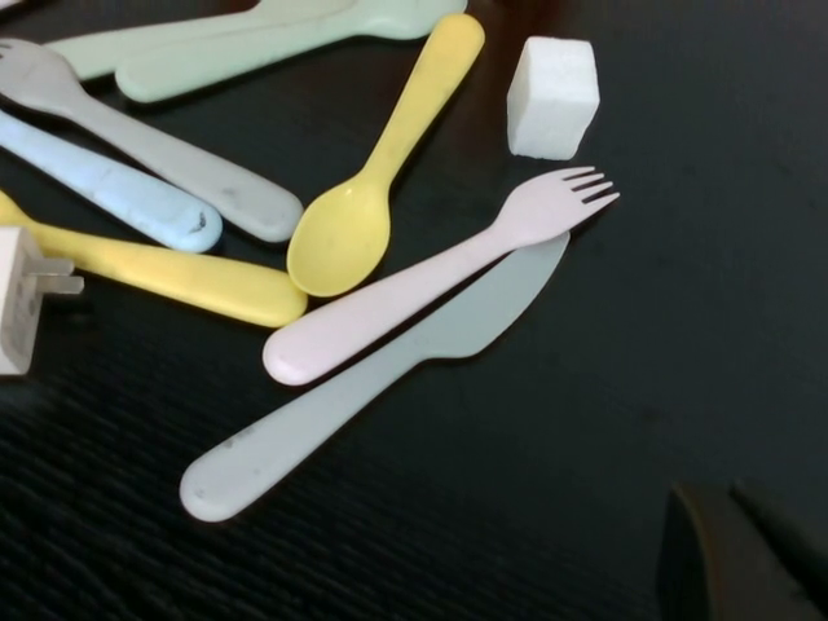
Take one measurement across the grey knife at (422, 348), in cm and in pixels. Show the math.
Real span ~ 16.5 cm
Endpoints: (185, 508), (563, 254)
Apparent span = sqrt((563 - 185)**2 + (508 - 254)**2) = 455 px
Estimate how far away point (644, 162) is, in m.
0.33
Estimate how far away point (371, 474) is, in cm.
26.1
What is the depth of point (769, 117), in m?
0.35
